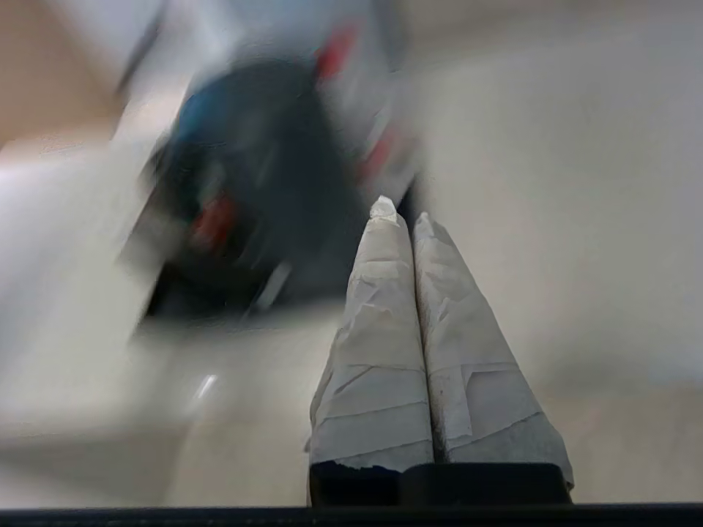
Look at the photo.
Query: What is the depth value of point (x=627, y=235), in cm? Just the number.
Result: 43.6
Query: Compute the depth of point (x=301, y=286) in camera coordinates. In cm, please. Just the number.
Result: 51.1
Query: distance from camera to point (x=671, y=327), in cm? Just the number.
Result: 37.9
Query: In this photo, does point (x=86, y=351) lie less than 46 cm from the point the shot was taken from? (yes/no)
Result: No.
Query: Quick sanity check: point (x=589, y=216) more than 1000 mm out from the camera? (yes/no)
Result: No.
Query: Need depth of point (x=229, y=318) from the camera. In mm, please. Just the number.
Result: 542
